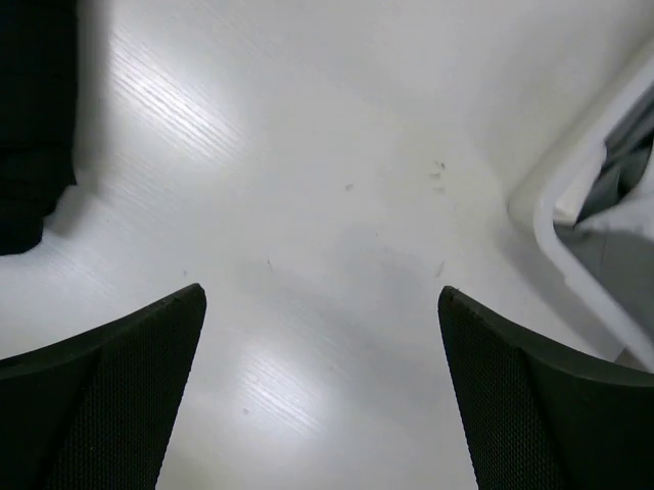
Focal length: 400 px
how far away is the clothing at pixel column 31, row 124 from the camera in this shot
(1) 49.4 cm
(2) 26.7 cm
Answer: 2
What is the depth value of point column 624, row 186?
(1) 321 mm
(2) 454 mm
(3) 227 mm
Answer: 1
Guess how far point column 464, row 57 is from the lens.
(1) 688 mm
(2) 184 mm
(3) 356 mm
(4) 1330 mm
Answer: 3
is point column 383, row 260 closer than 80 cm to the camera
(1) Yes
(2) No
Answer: 1
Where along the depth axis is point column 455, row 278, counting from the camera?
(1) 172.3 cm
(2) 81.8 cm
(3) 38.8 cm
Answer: 3
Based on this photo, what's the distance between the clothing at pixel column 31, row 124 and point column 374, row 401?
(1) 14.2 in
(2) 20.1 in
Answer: 1
